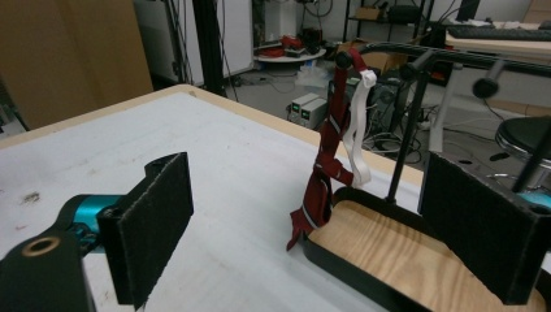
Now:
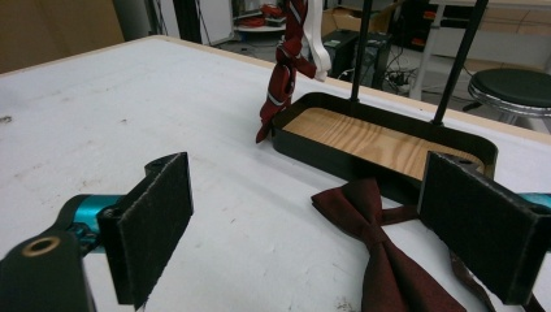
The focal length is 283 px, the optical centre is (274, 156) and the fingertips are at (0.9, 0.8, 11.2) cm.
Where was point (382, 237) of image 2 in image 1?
out of view
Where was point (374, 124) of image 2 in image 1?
[413, 228]
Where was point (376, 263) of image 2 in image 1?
out of view
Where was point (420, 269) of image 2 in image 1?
out of view
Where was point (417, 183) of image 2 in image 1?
out of view
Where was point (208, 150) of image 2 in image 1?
[236, 253]
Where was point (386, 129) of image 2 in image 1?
[426, 236]
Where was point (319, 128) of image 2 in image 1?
[352, 231]
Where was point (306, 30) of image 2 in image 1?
[346, 142]
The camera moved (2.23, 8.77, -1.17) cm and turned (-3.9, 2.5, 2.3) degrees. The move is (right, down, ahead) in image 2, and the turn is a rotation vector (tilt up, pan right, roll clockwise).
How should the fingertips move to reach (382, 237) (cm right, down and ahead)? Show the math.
Same point in image 1: out of view, so can't triangulate
Depth by eye ≈ 18.8 cm
Right of the camera = (x − centre x) × depth / focal length = (382 − 274) × 18.8 / 283 = 7.2 cm
Down from the camera = (y − centre y) × depth / focal length = (237 − 156) × 18.8 / 283 = 5.4 cm
Offset = (right, down, depth) − fingertips = (7.2, 5.4, 18.8) − (0.9, 0.8, 11.2) = (6.3, 4.6, 7.6) cm
Between the fingers? no
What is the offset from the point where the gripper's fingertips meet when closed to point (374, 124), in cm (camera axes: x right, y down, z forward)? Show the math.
Same point in image 1: (413, 228)
Lens distortion: small
Corrected for the turn = (413, 228) rotated by (3.9, -2.5, -2.3) degrees = (398, 201)
Parallax in y = 201 − 124 = 77 px
Pixels from centre = 201 − 156 = 45 px
Depth = (focal length × move down − pixels from centre × move ahead) / parallax = (283 × 8.77 − 45 × (-1.17)) / 77 = (2481.91 − (-52.65)) / 77 = 2534.56 / 77 = 32.9 cm
Right of the camera = (x − centre x) × depth / focal length = (374 − 274) × 32.9 / 283 = 11.6 cm
Down from the camera = (y − centre y) × depth / focal length = (124 − 156) × 32.9 / 283 = -3.7 cm
Offset = (right, down, depth) − fingertips = (11.6, -3.7, 32.9) − (0.9, 0.8, 11.2) = (10.7, -4.5, 21.7) cm
Between the fingers? no
